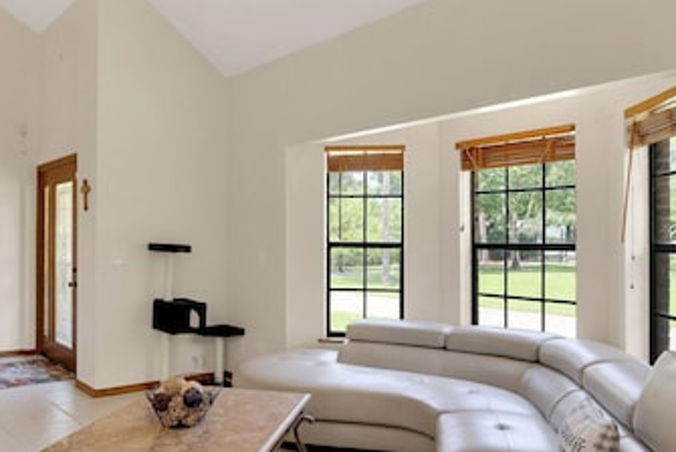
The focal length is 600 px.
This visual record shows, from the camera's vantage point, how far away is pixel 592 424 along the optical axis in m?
2.58

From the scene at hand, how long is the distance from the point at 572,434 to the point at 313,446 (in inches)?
68.7

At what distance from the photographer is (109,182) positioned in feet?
16.4

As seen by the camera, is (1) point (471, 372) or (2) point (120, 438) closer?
(2) point (120, 438)

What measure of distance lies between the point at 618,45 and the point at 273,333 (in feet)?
11.6

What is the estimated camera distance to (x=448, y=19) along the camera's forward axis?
394cm

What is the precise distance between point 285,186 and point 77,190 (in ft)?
6.50

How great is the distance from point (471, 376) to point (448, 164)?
5.93 ft

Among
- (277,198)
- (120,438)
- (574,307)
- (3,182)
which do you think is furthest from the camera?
(3,182)

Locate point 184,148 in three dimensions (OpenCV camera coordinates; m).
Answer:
(-1.47, -0.74, 5.58)

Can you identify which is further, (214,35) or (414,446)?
(214,35)

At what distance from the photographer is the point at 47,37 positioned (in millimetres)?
6577

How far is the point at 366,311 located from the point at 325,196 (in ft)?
3.64

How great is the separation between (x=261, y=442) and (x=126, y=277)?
3.06 meters

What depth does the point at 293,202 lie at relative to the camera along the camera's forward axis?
208 inches

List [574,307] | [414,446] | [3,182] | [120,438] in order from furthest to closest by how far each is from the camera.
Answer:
1. [3,182]
2. [574,307]
3. [414,446]
4. [120,438]

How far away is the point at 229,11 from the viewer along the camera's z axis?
16.4 ft

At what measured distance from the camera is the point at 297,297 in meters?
5.30

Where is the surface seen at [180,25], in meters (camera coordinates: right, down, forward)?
(-1.47, -1.87, 5.44)

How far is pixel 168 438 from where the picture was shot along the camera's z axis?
2.54 meters

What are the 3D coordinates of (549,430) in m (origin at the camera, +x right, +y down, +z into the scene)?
(1.07, 1.05, 3.19)

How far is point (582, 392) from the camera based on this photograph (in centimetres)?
323

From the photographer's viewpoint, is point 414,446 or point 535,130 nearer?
point 414,446
